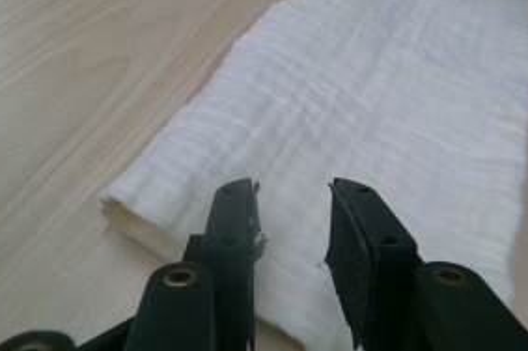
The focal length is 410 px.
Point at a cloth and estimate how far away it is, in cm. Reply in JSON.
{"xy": [370, 88], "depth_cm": 19.2}
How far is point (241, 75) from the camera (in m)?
0.171
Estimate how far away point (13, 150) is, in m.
0.153
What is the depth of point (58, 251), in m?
0.137
